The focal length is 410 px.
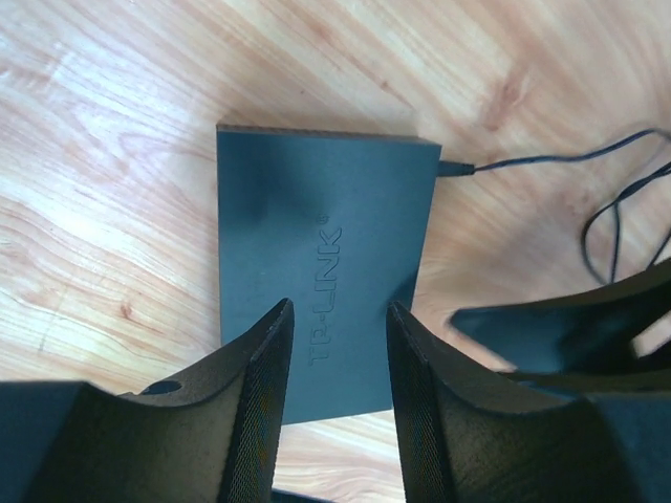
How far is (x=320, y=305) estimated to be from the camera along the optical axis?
0.665 feet

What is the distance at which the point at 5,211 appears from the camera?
0.17 metres

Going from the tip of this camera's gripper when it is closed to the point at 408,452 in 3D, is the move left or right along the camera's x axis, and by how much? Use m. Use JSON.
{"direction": "right", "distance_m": 0.017}

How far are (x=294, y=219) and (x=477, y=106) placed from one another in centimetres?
11.3

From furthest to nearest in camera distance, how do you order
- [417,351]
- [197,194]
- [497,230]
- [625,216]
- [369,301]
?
[625,216], [497,230], [369,301], [197,194], [417,351]

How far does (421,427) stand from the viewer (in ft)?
0.28

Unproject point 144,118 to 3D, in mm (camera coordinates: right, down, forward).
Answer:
(-83, -57, 171)

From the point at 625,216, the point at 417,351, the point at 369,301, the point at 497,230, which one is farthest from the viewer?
the point at 625,216

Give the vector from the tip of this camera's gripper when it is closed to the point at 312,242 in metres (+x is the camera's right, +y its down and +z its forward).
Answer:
(-0.012, -0.026, 0.038)

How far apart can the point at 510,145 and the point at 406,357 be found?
0.17 metres

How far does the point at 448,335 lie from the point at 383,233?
0.362 ft

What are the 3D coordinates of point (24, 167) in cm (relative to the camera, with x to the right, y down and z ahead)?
(-13.0, -3.6, 16.5)

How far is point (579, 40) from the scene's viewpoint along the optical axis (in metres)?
0.21

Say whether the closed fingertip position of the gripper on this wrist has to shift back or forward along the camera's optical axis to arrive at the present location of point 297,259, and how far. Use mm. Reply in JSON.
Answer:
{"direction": "forward", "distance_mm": 39}

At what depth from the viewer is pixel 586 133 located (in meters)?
0.23

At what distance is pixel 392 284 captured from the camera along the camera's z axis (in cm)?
21.0

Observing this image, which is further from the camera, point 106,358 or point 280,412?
point 106,358

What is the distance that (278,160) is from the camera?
16.8cm

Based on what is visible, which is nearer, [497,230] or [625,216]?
[497,230]

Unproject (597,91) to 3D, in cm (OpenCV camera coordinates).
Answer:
(14.2, -9.1, 22.6)

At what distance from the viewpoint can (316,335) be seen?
0.687 ft

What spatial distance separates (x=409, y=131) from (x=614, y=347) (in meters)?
0.15

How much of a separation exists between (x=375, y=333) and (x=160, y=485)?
0.18 m

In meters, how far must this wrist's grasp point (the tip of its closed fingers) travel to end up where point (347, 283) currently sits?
0.05

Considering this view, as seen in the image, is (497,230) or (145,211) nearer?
(145,211)

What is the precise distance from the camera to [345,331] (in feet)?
0.70

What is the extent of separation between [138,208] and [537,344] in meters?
0.21
